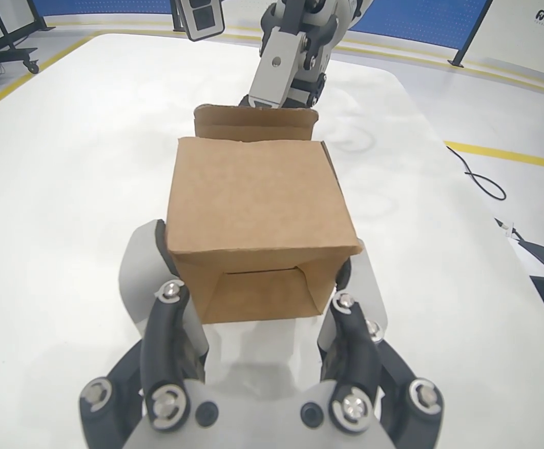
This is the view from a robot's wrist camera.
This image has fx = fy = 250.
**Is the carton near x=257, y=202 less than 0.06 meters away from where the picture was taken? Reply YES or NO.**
NO

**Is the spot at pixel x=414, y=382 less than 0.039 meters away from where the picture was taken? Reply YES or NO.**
NO

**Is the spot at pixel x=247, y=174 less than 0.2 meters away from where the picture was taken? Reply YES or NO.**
YES

